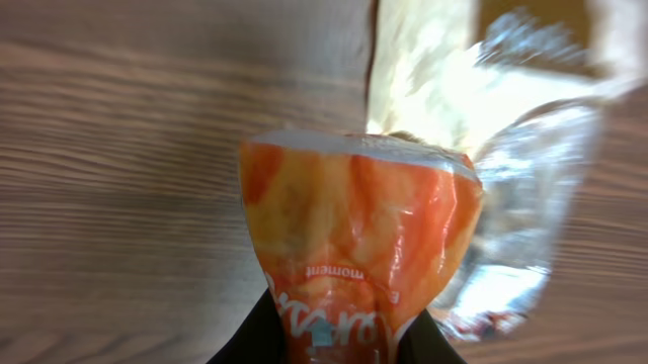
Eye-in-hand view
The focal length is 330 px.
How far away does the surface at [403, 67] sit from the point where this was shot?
16.9 centimetres.

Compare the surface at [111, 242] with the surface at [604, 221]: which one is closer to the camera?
The surface at [111, 242].

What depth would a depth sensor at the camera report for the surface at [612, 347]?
25.2 centimetres.

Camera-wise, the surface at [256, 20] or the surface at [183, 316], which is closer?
The surface at [256, 20].

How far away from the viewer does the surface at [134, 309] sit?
18.9 centimetres.

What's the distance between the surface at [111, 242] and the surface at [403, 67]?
18.1 centimetres.

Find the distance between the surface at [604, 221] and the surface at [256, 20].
25.0 centimetres.

